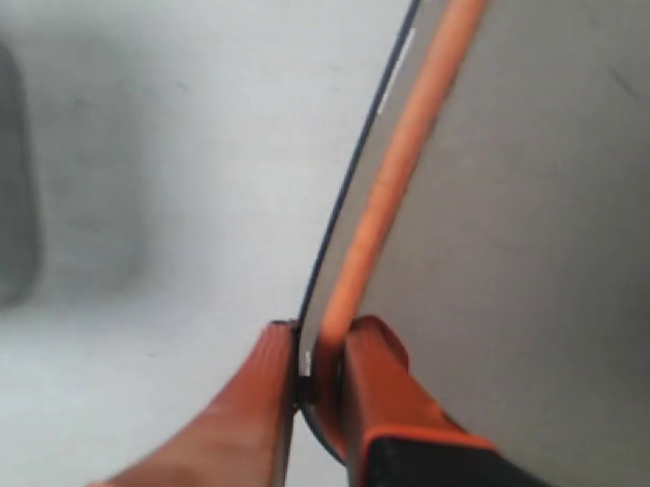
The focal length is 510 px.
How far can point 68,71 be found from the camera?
23.1 cm

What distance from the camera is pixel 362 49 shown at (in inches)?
8.82

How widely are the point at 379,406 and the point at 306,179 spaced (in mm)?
159

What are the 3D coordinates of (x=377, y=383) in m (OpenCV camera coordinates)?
(0.009, 0.024, 0.088)

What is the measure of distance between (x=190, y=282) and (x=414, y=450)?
7.14 inches

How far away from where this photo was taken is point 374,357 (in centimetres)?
9.7

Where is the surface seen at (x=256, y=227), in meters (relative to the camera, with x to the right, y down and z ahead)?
(-0.031, -0.007, 0.232)

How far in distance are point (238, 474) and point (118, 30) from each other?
0.223 meters

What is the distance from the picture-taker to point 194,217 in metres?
0.233

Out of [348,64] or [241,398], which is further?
[348,64]

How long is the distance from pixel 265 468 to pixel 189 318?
180mm

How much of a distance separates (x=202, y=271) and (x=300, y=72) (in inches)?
3.96

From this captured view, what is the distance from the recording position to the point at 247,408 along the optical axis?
8.0cm

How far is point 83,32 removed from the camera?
0.229 metres

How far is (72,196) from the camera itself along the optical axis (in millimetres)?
236

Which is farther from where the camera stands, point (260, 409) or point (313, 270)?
point (313, 270)

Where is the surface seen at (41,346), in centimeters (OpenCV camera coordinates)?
(-13.2, 4.8, 24.1)

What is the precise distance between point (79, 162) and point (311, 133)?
108mm

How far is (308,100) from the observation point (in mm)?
227

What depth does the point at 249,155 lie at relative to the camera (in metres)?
0.230

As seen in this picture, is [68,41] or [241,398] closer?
[241,398]
